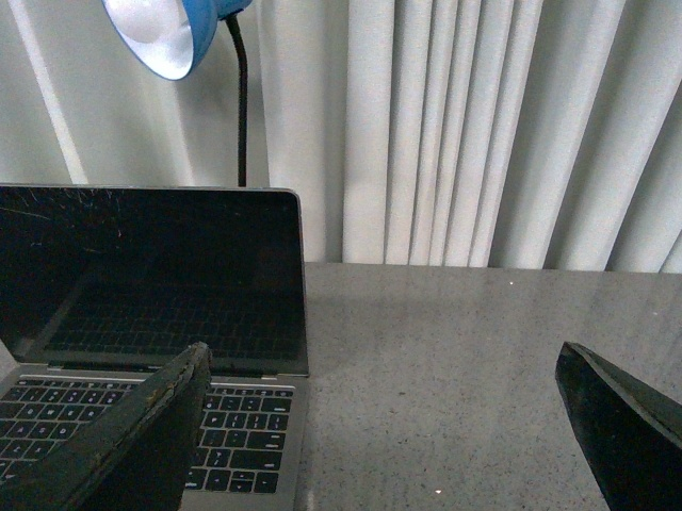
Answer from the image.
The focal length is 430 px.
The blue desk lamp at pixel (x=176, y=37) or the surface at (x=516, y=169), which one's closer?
The blue desk lamp at pixel (x=176, y=37)
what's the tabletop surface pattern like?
Grey with fine dark speckles
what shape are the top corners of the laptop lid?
Rounded
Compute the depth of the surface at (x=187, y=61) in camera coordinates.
37.0 cm
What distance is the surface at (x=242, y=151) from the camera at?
48.4 cm
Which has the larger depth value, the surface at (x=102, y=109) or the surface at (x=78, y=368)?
The surface at (x=102, y=109)
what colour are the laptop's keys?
The laptop's keys are black.
